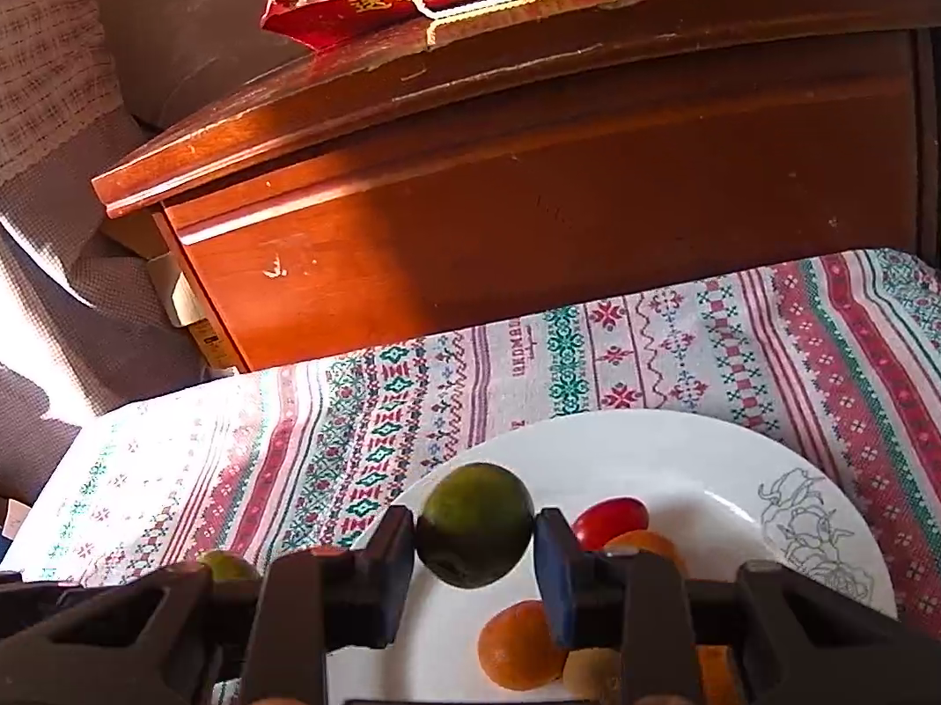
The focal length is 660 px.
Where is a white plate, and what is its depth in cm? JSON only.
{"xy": [721, 489], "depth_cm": 23.4}
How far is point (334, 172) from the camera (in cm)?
33.4
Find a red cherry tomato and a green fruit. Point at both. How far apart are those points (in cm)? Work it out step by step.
Red cherry tomato: at (603, 521), depth ≈ 22.3 cm
Green fruit: at (476, 521), depth ≈ 13.5 cm
Offset across the image ≈ 5.0 cm
Depth offset = 22.3 - 13.5 = 8.8 cm
Total distance = √(offset across the image² + depth offset²) = √(5.0² + 8.8²) = 10.1 cm
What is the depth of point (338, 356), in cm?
37.6
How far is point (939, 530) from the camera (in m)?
0.186
